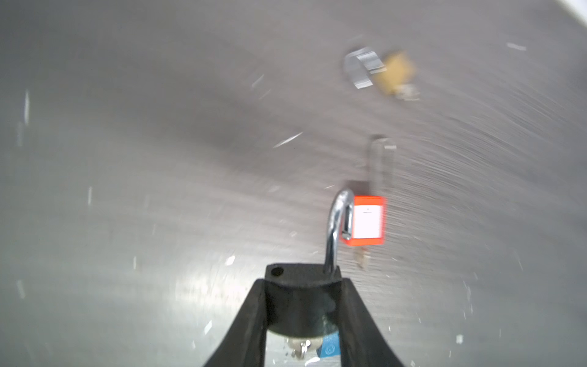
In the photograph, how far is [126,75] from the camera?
16.3 centimetres

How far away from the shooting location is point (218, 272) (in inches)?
7.30

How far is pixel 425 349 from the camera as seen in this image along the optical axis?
0.257 metres

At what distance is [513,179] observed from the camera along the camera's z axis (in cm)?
30.1

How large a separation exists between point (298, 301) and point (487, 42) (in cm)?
39.1

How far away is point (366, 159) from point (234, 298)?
0.610 ft

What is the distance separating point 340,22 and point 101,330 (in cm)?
33.5

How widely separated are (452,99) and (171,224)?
0.343 meters

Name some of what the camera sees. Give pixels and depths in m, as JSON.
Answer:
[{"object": "key", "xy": [300, 348], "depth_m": 0.209}, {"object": "black padlock", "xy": [302, 305], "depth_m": 0.082}]

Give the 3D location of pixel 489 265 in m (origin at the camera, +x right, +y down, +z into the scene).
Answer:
(0.265, 0.119, 0.289)

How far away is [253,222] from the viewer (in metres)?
0.194

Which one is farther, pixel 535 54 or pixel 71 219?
pixel 535 54

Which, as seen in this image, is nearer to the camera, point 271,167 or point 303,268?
point 303,268

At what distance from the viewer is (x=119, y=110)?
16.2 cm

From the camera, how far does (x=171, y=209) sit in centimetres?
17.4

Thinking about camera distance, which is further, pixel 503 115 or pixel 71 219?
pixel 503 115

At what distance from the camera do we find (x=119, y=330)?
165 mm

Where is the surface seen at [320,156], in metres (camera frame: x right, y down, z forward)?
(0.020, -0.019, 0.212)
